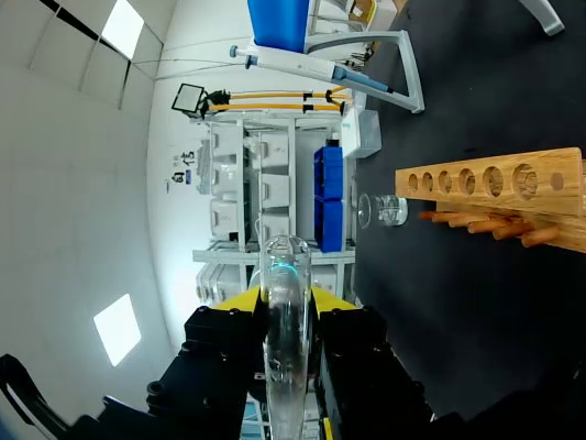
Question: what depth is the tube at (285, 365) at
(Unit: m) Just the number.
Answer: 0.111

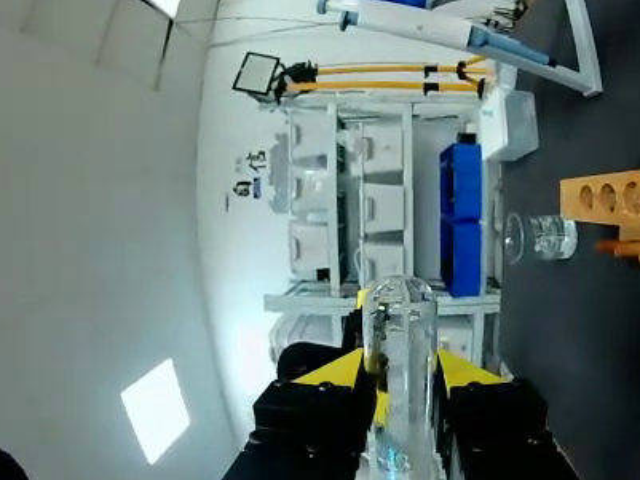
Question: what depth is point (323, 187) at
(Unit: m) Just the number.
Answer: 1.917

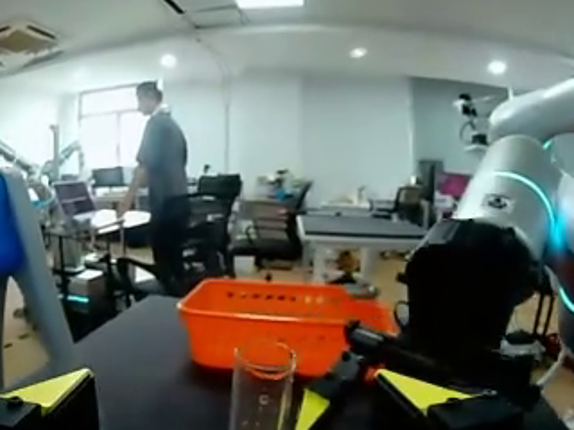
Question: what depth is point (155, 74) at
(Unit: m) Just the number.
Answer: 4.934

